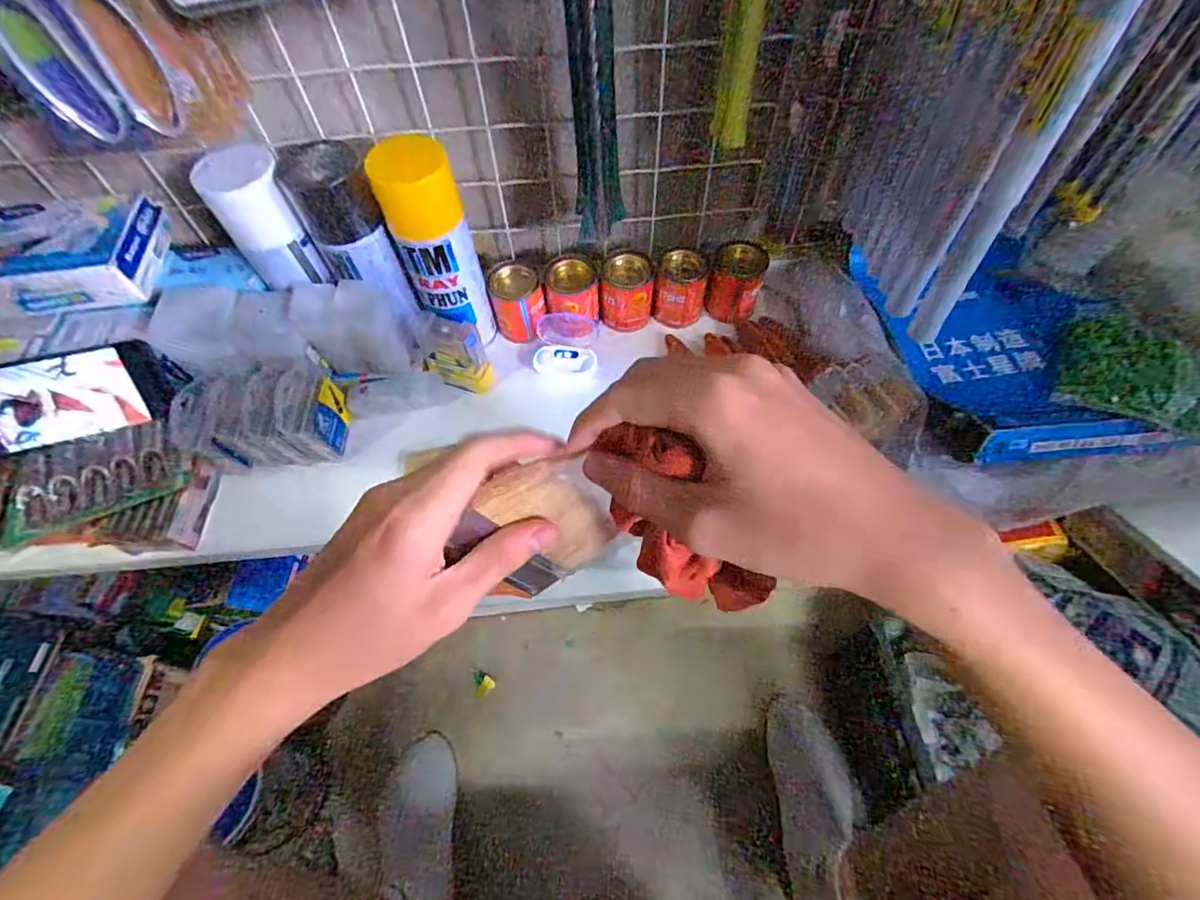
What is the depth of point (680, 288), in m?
0.54
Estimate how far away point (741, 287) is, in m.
0.54
